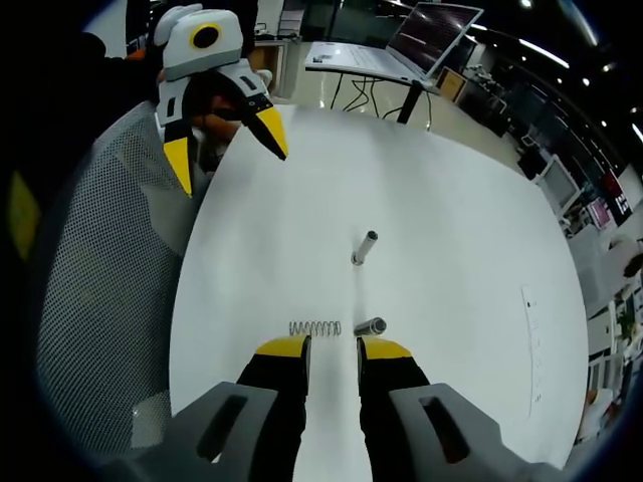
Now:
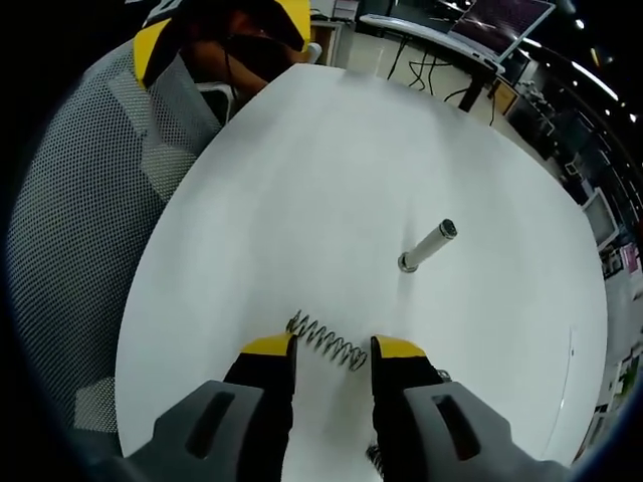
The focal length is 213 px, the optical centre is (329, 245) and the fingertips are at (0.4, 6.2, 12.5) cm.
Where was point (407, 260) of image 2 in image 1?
[356, 257]
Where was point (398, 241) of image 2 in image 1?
[349, 241]
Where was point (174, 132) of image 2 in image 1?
[173, 185]
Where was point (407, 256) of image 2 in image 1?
[356, 254]
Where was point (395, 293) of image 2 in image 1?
[351, 283]
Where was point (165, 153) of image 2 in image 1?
[171, 205]
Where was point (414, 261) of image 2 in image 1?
[360, 257]
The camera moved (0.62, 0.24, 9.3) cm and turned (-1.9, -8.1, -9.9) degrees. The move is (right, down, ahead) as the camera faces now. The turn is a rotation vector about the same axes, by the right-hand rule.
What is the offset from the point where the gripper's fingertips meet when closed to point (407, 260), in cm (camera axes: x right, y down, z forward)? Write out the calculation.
Same point in image 1: (356, 257)
Lens distortion: too large to triangulate
Depth by eye ≈ 14.9 cm
Right of the camera ≈ 5.7 cm
Down from the camera ≈ 1.1 cm
Offset = (right, down, depth) - fingertips = (5.7, 1.1, 14.9) - (0.4, 6.2, 12.5) = (5.3, -5.1, 2.4) cm
If I closed now, would that point be between the fingertips? no
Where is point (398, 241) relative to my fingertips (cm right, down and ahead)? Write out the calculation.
Same point in image 1: (349, 241)
Lens distortion: too large to triangulate
Depth by eye ≈ 16.5 cm
Right of the camera ≈ 5.5 cm
Down from the camera ≈ -0.3 cm
Offset = (right, down, depth) - fingertips = (5.5, -0.3, 16.5) - (0.4, 6.2, 12.5) = (5.1, -6.5, 4.0) cm
If I closed now, would that point be between the fingertips? no
